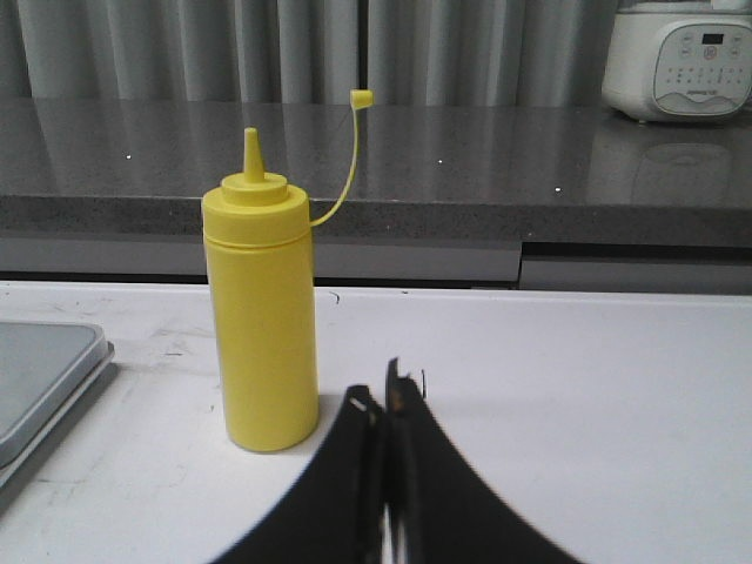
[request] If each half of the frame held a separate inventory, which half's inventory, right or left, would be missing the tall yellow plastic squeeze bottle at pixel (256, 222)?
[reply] right
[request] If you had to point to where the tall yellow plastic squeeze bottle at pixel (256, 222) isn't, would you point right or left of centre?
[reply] right
